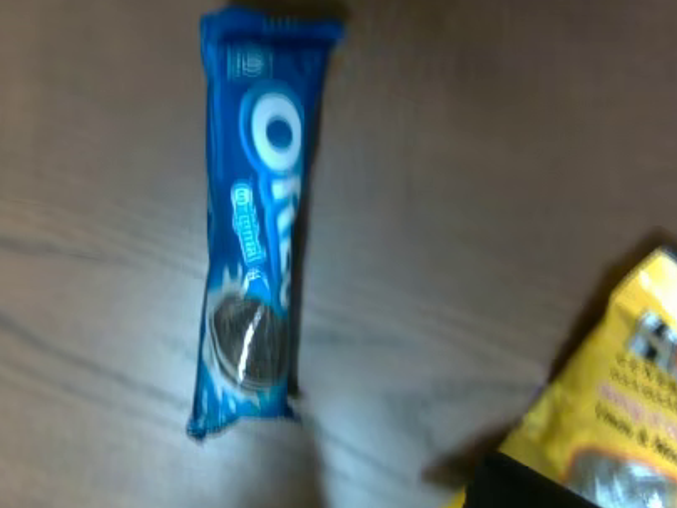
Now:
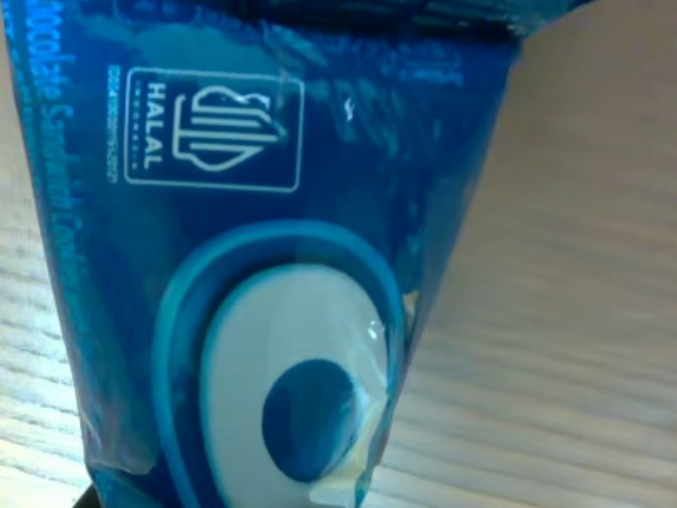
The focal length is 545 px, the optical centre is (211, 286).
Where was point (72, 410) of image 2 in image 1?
hidden
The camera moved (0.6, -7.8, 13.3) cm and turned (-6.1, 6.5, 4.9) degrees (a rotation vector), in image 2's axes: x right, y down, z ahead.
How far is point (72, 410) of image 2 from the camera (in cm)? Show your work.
Match in image 1: hidden, so can't triangulate
Depth ≈ 12.8 cm
